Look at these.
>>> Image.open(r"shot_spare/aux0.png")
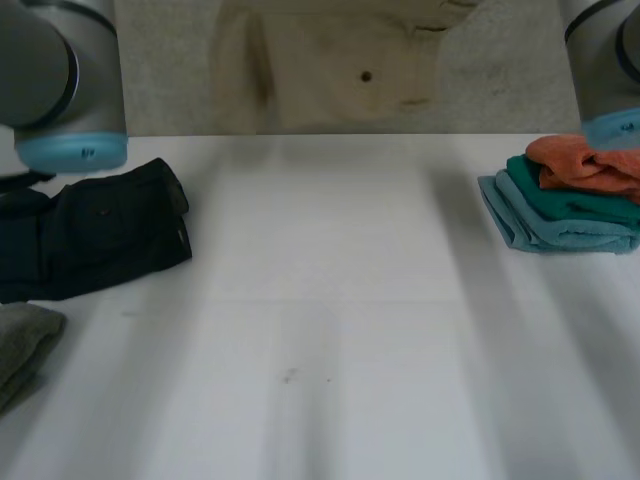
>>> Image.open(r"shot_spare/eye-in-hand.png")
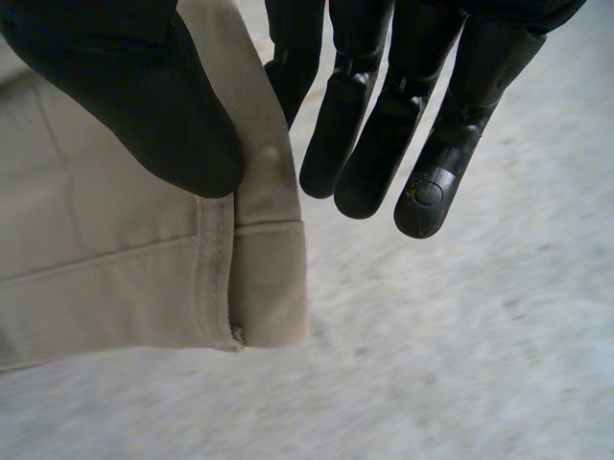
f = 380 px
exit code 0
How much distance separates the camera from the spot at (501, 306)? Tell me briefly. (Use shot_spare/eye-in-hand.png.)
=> About 594 millimeters.
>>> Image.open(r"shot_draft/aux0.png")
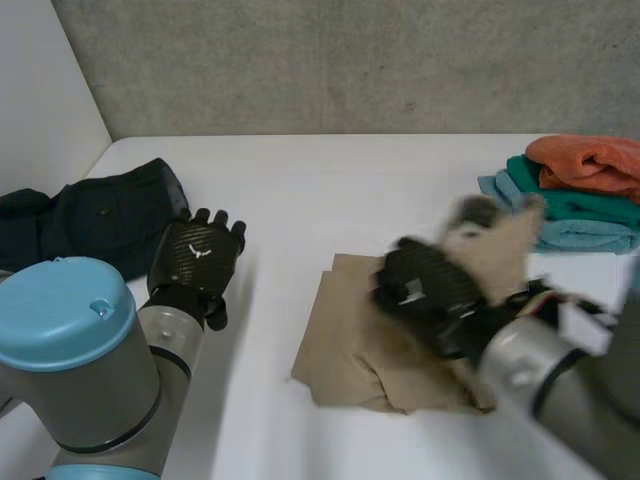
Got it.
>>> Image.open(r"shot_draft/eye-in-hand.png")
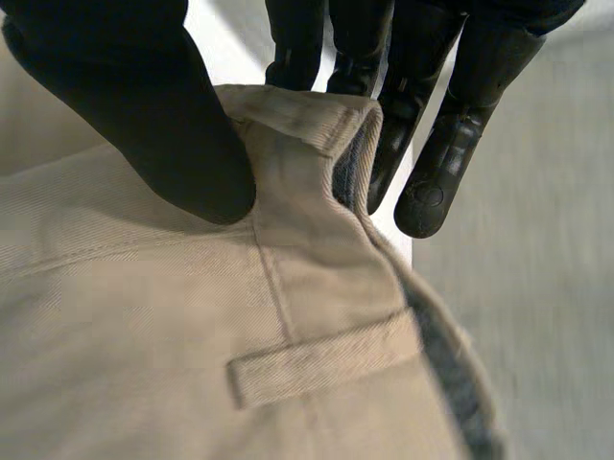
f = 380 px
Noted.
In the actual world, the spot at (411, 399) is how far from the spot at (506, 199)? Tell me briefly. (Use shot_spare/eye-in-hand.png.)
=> About 386 millimeters, straight-line.
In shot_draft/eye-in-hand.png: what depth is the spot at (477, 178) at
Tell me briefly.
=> 772 millimeters, roughly.
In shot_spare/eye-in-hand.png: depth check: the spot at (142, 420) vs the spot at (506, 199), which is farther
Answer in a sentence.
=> The spot at (506, 199) sits farther back.
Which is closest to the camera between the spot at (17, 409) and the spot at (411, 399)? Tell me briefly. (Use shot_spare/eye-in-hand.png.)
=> Closer: the spot at (17, 409)
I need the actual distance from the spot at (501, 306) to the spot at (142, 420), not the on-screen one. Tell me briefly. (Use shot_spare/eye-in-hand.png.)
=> Estimated: 537 millimeters.
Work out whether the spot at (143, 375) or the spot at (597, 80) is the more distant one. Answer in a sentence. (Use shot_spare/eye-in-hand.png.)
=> The spot at (597, 80), it's more distant.
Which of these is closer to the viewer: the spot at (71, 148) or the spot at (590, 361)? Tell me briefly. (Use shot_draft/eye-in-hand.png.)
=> Looks like the spot at (71, 148).
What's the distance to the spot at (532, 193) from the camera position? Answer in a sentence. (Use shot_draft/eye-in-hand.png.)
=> It's roughly 701 millimeters from the lens.
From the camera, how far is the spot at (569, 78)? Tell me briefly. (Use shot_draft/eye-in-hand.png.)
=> Roughly 754 millimeters from the viewpoint.
